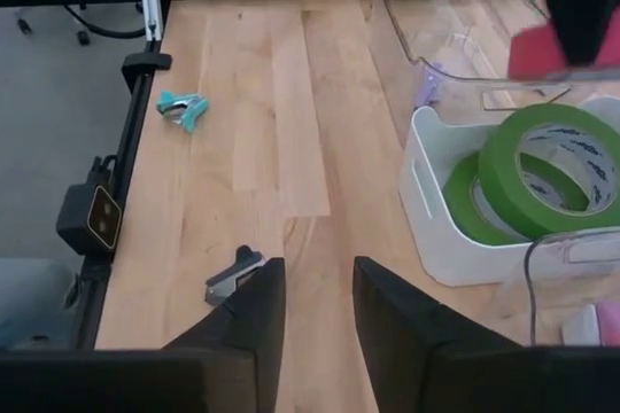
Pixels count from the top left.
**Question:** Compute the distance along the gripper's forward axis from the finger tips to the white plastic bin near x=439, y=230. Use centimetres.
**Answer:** Something like 15.9 cm.

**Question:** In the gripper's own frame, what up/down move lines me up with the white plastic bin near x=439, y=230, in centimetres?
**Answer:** Shift 5.6 cm down.

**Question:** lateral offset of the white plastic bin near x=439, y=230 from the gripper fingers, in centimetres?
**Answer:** It's 10.3 cm right.

